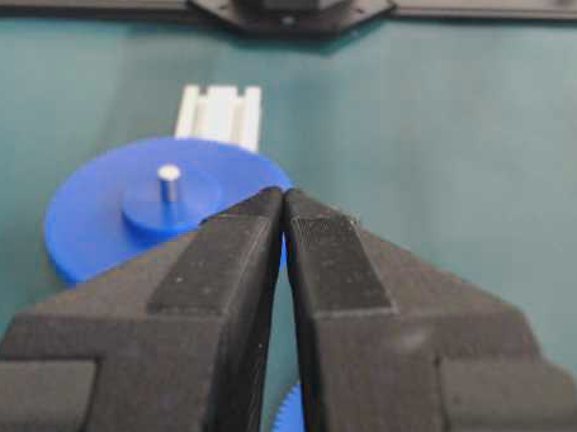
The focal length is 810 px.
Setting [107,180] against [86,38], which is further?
[86,38]

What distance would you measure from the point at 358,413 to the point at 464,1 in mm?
842

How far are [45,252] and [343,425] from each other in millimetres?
477

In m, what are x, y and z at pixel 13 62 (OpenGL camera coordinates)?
(-0.260, 0.145, -0.761)

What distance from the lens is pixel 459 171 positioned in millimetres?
605

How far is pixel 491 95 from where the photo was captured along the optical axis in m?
0.704

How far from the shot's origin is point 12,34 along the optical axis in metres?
0.812

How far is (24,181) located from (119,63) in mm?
202

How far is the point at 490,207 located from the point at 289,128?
0.591ft

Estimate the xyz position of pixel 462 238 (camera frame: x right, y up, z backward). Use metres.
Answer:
(0.116, -0.015, -0.541)

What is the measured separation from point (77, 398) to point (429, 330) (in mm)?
39

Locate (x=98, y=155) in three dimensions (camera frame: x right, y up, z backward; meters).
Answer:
(-0.147, 0.047, -0.627)

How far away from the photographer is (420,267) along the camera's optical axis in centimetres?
11.2

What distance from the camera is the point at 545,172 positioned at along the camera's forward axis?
602mm

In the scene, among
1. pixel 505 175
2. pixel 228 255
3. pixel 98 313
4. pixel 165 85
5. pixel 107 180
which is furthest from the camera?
pixel 165 85

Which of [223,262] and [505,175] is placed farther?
[505,175]

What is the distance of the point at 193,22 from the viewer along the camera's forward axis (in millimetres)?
820

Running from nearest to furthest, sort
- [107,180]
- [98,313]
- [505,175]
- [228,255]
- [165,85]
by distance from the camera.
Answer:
[98,313] → [228,255] → [107,180] → [505,175] → [165,85]

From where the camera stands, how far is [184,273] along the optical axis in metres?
0.113

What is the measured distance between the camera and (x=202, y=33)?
81.5 centimetres

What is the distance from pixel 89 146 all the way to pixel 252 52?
0.212 metres

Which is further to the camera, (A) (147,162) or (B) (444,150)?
(B) (444,150)

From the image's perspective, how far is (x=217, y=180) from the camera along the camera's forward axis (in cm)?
48.5
